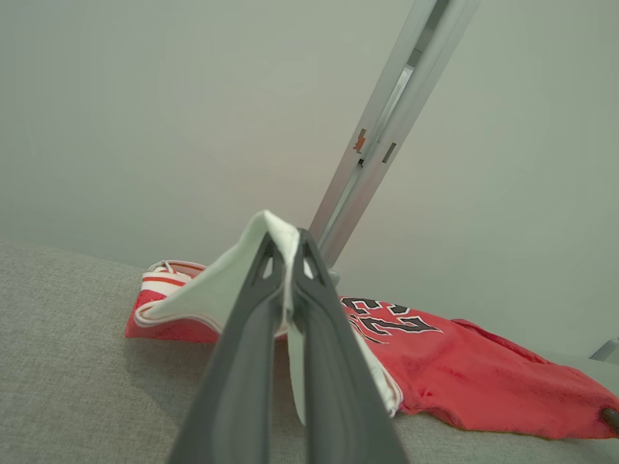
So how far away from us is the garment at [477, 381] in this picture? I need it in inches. Depth: 11.3 in.
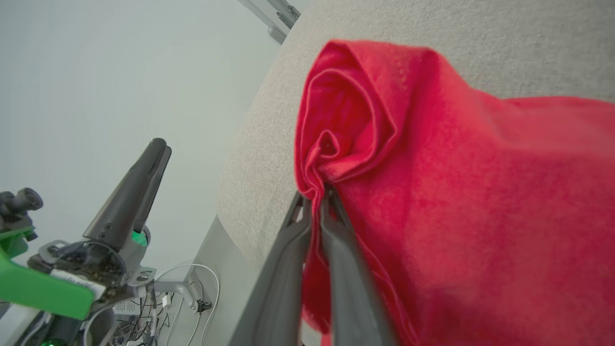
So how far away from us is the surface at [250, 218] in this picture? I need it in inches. Depth: 12.1 in.
